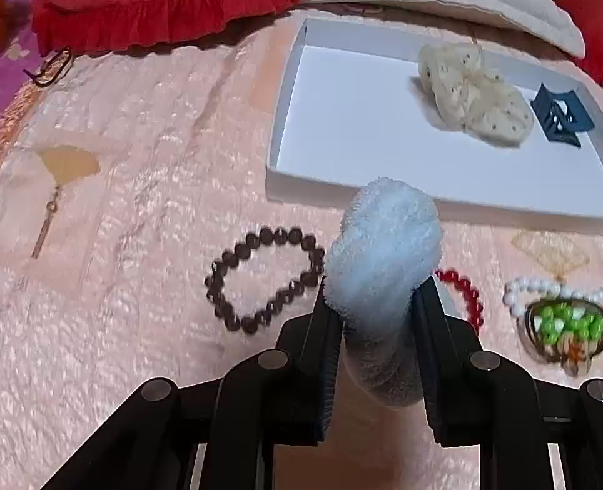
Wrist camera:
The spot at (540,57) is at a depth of 41 cm.
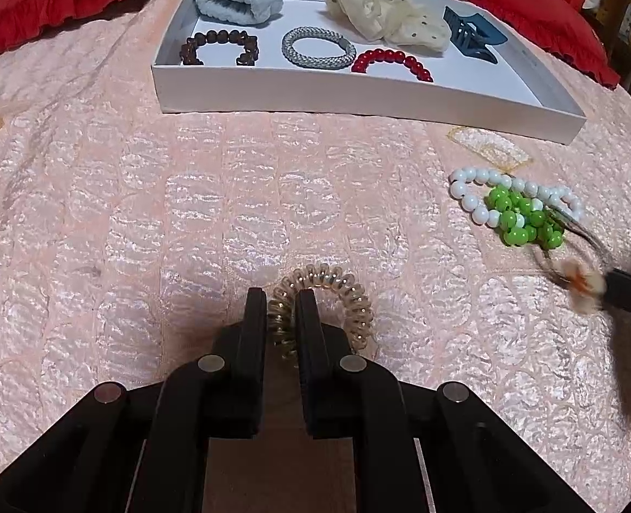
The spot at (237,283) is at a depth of 13 cm.
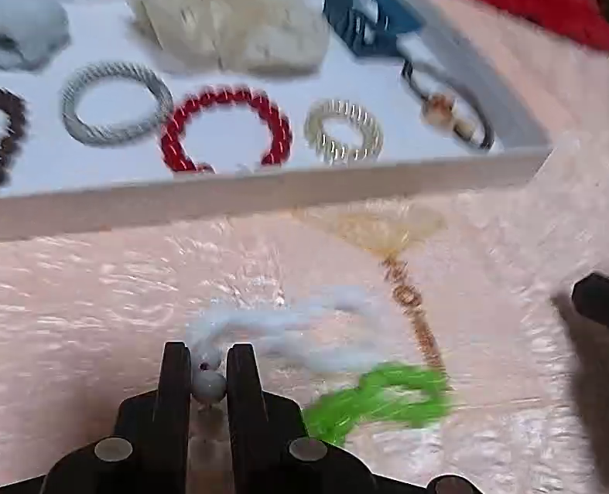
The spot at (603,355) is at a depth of 21 cm.
